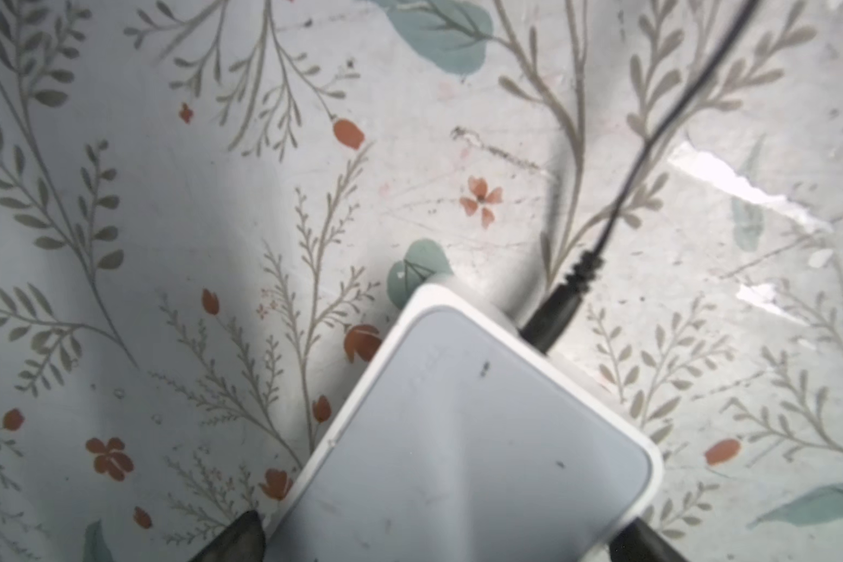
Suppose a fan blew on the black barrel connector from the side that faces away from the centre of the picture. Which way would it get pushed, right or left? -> left
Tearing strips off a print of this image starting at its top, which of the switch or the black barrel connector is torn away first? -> the black barrel connector
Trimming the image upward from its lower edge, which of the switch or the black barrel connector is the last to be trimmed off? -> the black barrel connector
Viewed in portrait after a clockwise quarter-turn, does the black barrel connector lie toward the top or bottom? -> bottom
